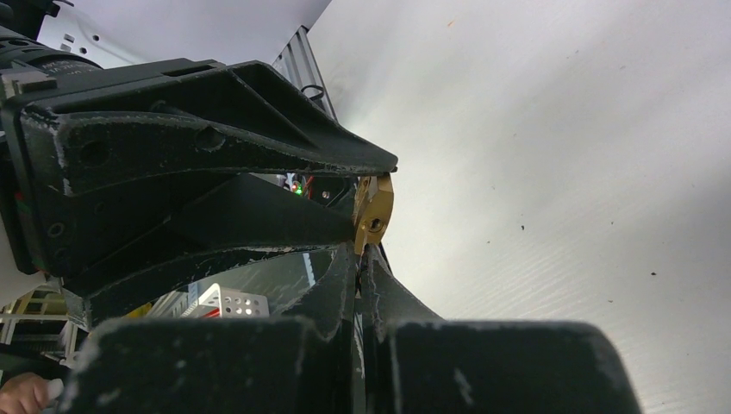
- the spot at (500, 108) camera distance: 15 inches
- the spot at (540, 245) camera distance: 12 inches
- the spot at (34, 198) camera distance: 4 inches
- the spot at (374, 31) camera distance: 22 inches
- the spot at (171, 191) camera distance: 6 inches
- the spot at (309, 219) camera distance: 7 inches
